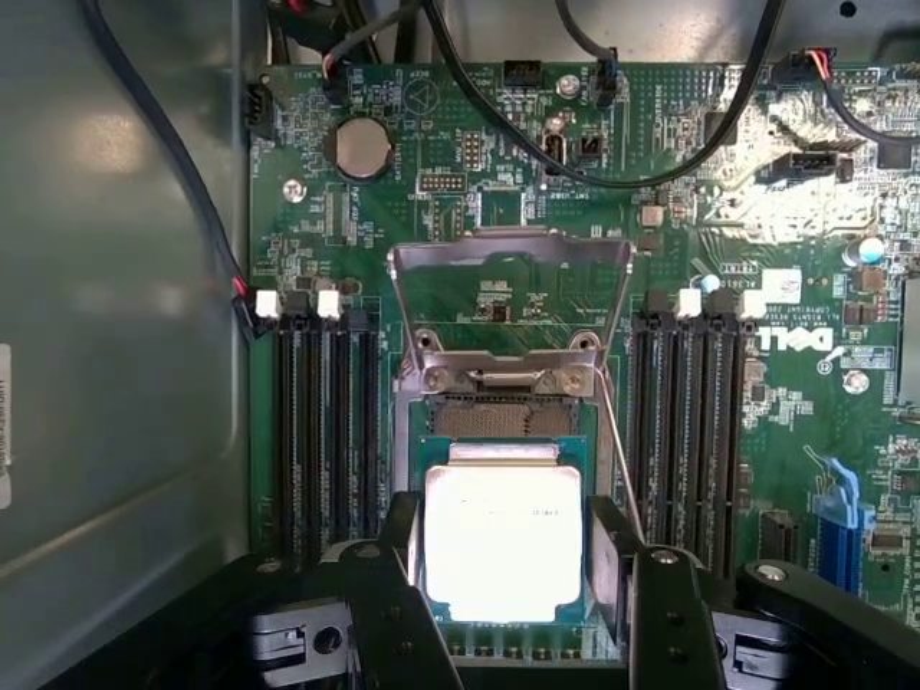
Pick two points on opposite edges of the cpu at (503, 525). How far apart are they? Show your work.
Physical span ≈ 4.4 cm
Edge pixels: (503, 442), (503, 623)
Span in the image = 623 − 442 = 181 px
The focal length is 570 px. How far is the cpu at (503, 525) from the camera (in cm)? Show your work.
Depth = focal length × physical span / span in the image = 570 × 4.4 / 181 = 13.9 cm
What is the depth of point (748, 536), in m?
0.198
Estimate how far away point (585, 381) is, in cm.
19.2
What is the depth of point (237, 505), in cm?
20.2
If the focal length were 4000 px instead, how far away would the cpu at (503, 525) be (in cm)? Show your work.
Depth = focal length × physical span / span in the image = 4000 × 4.4 / 181 = 97.2 cm
